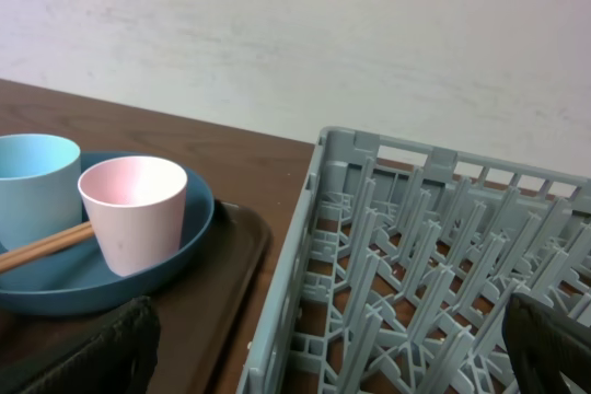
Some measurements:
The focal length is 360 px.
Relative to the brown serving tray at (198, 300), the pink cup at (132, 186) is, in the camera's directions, 62 mm to the left, 94 mm up and 13 mm forward.
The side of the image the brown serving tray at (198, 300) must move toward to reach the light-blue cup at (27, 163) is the left.
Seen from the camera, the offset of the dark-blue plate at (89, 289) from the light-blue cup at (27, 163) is 97 mm to the right, 89 mm down and 68 mm back.
